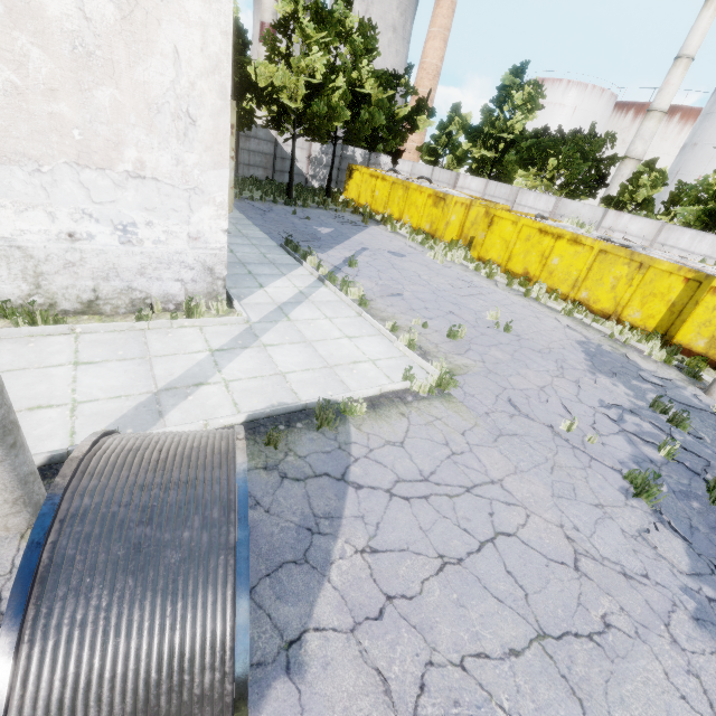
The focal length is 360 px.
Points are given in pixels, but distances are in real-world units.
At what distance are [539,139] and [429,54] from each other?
56.5m

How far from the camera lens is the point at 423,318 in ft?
33.8

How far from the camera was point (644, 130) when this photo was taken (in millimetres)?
40938

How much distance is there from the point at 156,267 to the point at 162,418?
11.5 ft

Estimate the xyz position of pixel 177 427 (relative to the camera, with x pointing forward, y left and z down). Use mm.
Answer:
(4730, 2387, 924)

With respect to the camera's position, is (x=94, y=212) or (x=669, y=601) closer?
(x=669, y=601)

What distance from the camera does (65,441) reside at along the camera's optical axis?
4.37 meters

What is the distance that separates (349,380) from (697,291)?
12.6m

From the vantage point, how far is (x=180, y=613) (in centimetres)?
154

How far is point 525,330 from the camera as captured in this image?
11195 mm

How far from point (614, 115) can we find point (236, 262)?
324 feet

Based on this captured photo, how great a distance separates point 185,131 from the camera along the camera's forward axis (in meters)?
6.13

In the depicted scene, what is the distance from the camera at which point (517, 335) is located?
10719mm

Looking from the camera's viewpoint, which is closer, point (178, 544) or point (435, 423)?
point (178, 544)

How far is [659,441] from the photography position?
23.2 feet

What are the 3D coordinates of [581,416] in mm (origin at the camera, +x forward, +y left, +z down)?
(7414, -4622, 1216)

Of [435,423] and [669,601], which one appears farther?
[435,423]

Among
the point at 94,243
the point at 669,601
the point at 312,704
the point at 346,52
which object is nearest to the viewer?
the point at 312,704

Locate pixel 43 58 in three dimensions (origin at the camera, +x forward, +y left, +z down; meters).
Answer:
(4.92, 4.33, -4.11)

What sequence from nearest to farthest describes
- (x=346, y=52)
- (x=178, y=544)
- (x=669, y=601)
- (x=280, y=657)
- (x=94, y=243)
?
(x=178, y=544) → (x=280, y=657) → (x=669, y=601) → (x=94, y=243) → (x=346, y=52)

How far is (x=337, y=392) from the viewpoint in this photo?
21.0ft

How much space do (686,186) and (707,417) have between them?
17.1m

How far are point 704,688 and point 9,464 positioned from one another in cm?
679
